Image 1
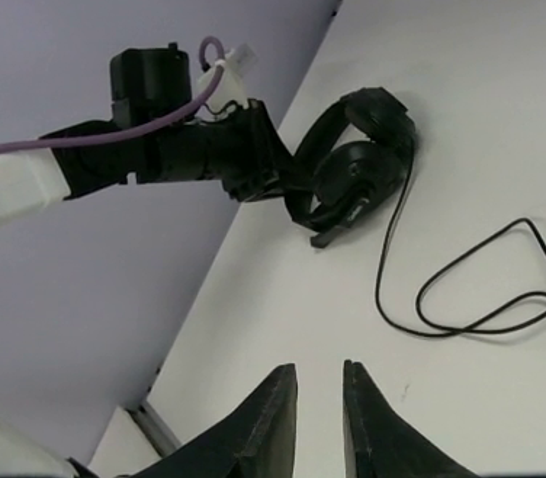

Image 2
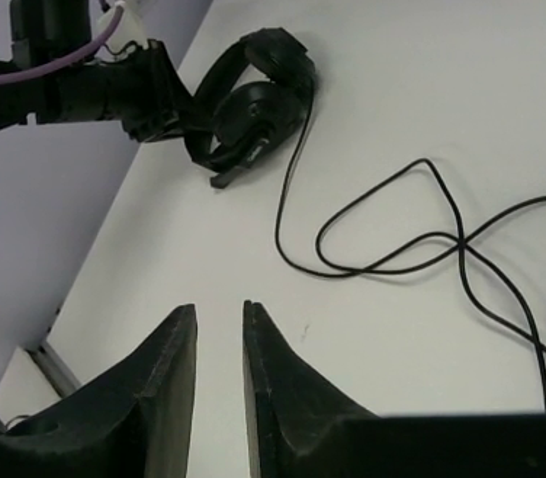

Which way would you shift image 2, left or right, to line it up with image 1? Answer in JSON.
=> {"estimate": "right"}
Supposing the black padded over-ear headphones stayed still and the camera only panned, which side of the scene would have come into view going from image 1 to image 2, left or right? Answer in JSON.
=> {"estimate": "right"}
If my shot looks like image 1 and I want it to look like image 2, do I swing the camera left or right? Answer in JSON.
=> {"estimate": "right"}
